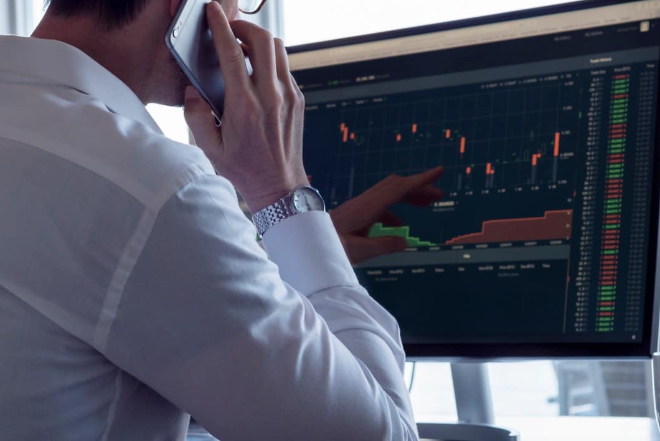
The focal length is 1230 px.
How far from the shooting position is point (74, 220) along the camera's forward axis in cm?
92

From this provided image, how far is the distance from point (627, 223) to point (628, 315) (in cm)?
10

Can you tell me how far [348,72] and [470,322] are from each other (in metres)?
0.39

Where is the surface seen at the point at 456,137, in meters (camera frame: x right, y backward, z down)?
(0.16, -1.52, -0.10)

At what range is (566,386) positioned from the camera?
7.89 ft

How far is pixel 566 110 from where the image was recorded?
144 cm

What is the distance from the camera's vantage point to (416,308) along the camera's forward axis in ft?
5.00

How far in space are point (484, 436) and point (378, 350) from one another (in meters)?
0.41

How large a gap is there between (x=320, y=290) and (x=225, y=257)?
247 mm

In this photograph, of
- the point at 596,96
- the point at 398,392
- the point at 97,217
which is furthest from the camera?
the point at 596,96

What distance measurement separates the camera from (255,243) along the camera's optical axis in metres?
0.99

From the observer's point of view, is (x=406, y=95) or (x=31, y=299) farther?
(x=406, y=95)

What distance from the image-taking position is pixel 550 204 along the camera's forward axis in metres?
1.43

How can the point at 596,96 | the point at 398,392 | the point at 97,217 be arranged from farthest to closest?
the point at 596,96 > the point at 398,392 > the point at 97,217

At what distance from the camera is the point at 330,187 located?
1.62 meters

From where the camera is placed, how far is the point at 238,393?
3.07ft

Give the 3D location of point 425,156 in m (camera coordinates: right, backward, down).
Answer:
(0.12, -1.54, -0.08)

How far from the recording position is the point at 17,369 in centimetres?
95

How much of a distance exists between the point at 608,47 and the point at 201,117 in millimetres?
500

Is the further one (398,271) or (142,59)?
(398,271)

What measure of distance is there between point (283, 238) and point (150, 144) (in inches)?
9.9

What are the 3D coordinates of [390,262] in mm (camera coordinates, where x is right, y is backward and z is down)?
(76, -1551, 53)

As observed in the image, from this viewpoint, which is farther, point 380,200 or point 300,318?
point 380,200
